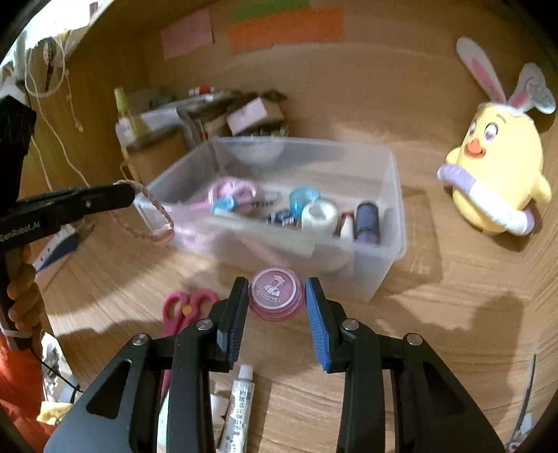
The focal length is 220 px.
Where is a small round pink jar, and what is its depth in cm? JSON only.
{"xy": [276, 296], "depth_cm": 11.5}
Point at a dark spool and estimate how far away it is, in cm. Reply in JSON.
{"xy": [368, 218], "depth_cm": 20.6}
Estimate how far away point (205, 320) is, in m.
0.080
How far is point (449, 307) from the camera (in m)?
0.146
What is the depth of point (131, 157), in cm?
25.7
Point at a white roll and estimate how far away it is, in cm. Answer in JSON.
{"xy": [319, 214], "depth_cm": 22.8}
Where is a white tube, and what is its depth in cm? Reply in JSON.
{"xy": [239, 404], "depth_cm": 10.9}
